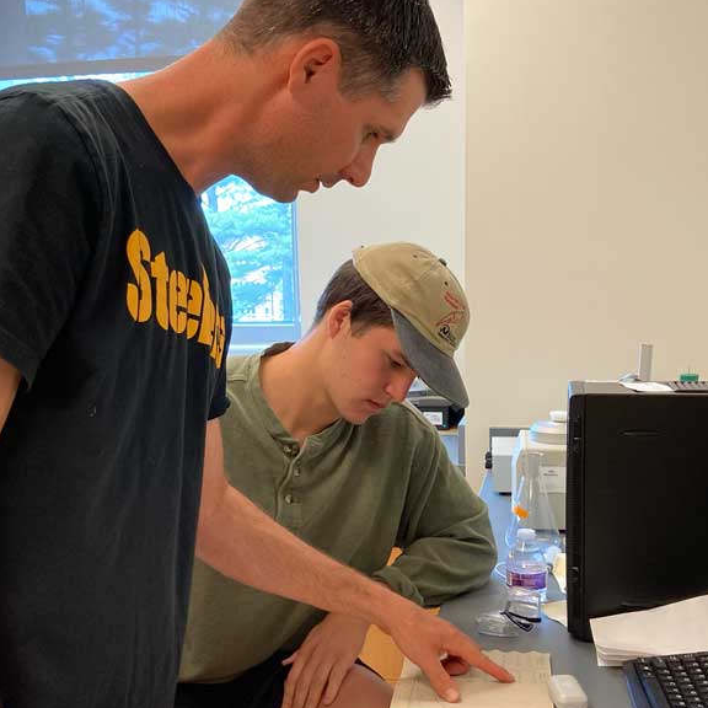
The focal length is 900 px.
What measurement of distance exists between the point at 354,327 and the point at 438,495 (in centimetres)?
33

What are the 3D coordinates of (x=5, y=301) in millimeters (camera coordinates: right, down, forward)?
(-250, -37, 646)

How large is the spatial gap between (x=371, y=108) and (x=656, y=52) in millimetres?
1745

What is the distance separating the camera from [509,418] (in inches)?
102

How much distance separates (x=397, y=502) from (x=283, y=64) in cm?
84

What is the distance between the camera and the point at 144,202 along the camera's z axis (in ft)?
2.72

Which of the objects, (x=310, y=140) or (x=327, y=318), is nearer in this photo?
(x=310, y=140)

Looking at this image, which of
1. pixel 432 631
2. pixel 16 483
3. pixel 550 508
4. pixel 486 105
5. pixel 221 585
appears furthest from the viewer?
pixel 486 105

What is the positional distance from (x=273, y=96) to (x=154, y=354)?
0.29 m

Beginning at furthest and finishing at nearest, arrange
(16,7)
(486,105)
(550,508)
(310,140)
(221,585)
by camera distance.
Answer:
(16,7)
(486,105)
(550,508)
(221,585)
(310,140)

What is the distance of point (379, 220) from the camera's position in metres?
3.29

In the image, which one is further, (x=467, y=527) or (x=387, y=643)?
(x=387, y=643)

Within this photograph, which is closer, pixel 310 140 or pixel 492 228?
pixel 310 140

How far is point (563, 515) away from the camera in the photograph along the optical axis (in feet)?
5.88

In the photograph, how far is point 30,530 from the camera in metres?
0.73

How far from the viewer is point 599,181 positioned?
2485mm

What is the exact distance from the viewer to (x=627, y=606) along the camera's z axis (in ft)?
4.09

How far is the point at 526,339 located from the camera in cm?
256

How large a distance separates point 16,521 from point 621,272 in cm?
207

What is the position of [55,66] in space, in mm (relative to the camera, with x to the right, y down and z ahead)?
(-1178, -1132, 3592)

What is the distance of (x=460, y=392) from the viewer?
146cm

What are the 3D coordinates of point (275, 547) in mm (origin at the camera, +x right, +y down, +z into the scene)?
(-110, 272, 1254)

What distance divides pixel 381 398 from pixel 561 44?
1.46 m
